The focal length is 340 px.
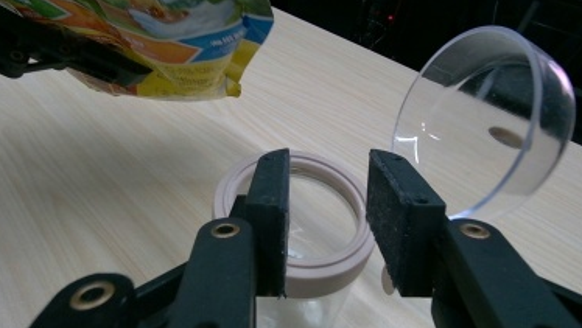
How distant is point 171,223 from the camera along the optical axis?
0.836 feet

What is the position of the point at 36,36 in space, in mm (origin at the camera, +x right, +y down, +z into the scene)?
(-137, -69, 182)

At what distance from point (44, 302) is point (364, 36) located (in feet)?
6.613

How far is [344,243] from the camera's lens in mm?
262

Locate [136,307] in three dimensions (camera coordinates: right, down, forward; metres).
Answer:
(-0.028, 0.026, 0.062)

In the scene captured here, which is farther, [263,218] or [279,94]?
[279,94]

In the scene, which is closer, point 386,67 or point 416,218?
point 416,218

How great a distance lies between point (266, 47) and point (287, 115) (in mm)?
195

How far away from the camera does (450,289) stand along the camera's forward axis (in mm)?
70

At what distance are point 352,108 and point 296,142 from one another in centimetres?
11.7

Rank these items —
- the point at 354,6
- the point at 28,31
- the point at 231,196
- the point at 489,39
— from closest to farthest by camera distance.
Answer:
the point at 489,39, the point at 231,196, the point at 28,31, the point at 354,6

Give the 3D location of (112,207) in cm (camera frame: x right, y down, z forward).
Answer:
(-13.4, 3.3, 25.7)

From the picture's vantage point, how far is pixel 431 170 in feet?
0.550

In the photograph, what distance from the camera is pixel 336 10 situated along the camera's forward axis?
166.1cm

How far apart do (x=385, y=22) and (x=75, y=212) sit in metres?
2.075

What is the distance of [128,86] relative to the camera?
225mm

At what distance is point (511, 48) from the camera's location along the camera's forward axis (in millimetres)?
123

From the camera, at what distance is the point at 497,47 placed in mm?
130

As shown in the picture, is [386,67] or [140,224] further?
[386,67]

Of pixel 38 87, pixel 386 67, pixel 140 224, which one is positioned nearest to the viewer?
pixel 140 224

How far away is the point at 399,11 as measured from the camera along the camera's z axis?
192.3 cm

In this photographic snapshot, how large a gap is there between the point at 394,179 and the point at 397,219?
1.1 centimetres

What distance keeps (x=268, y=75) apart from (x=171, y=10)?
1.078ft
